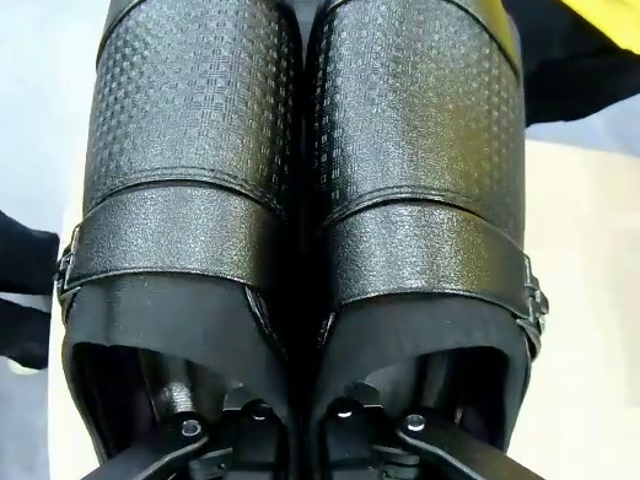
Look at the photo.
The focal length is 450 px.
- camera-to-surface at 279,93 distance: 129mm
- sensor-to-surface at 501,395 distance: 112mm
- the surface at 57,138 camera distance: 1234mm
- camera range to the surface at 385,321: 102mm
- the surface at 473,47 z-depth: 124mm
